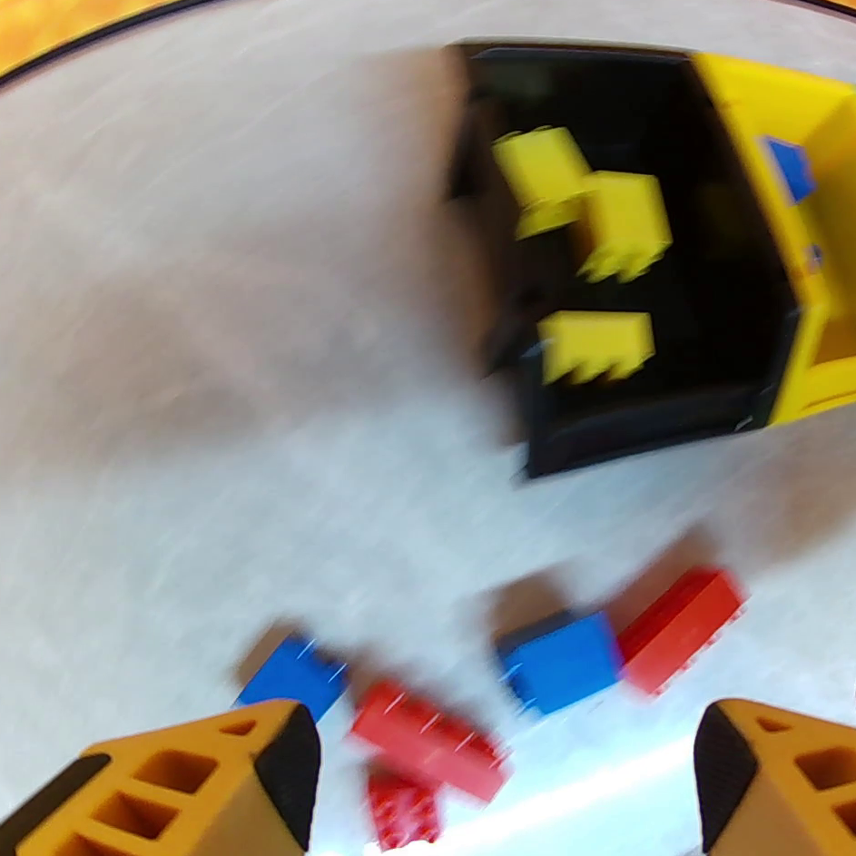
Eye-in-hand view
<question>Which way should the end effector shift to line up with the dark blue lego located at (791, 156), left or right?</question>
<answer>right</answer>
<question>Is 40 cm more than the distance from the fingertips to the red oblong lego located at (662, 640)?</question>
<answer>yes</answer>
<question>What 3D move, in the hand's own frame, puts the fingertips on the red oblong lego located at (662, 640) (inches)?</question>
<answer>Move the gripper 3.1 in right, 4.0 in down and 4.0 in forward.</answer>
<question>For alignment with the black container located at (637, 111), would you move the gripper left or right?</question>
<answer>Confirmed: right.</answer>
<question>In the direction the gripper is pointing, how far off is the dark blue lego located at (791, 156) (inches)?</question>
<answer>Around 10.3 in to go.</answer>
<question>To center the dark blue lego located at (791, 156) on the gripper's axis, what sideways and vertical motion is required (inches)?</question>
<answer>In the end effector's frame, pointing the fingers straight at the dark blue lego located at (791, 156) calls for a shift of 7.4 in right and 3.4 in up.</answer>
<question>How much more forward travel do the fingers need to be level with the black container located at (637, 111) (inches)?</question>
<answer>9.8 in forward.</answer>
